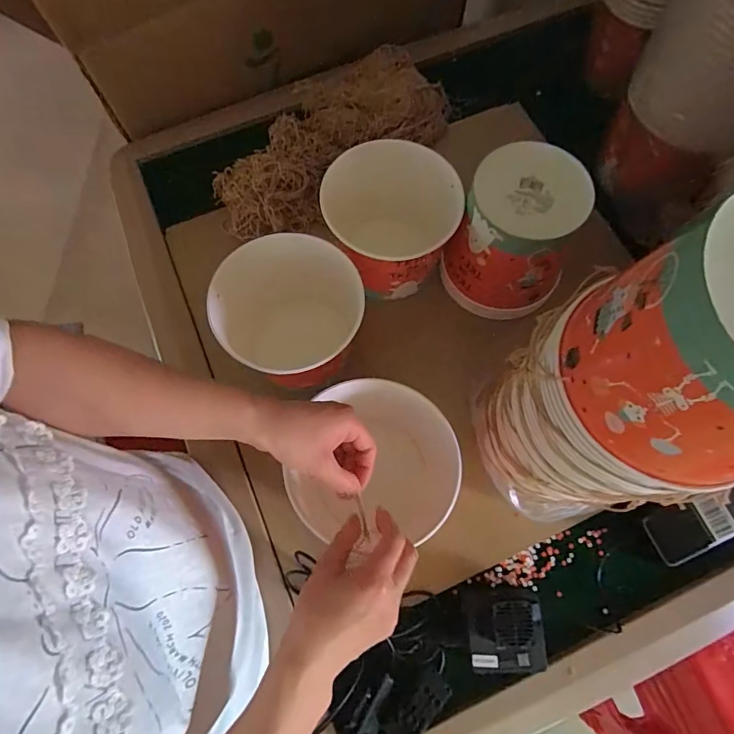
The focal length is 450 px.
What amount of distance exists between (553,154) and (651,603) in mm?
510

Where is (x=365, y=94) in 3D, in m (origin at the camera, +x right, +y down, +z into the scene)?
(-0.002, -0.420, 0.697)

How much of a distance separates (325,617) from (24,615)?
7.19 inches

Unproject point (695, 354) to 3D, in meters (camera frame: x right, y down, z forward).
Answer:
(0.157, -0.006, 0.216)

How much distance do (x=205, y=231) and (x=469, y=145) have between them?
0.437 meters

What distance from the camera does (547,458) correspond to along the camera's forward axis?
1.284 feet

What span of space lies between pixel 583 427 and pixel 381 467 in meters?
0.251

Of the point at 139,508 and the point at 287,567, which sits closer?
the point at 139,508

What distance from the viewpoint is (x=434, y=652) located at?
48.0cm

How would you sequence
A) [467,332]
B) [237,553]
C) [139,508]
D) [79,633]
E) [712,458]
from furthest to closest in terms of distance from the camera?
[467,332], [237,553], [139,508], [712,458], [79,633]

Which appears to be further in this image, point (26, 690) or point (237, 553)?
point (237, 553)

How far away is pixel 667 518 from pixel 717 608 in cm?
10.9

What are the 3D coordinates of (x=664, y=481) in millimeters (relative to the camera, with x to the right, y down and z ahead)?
(201, 77, 305)

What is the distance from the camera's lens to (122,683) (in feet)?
0.768

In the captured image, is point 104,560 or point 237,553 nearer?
point 104,560

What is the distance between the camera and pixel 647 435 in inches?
10.73

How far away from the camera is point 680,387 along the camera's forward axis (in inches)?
9.12

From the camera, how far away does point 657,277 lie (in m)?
0.241

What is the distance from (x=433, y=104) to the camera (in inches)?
26.95

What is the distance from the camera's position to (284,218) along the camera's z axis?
62.6 cm

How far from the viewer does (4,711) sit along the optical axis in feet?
0.621

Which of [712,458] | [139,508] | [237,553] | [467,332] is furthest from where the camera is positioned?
[467,332]

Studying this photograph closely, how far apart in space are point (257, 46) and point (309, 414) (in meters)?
0.683
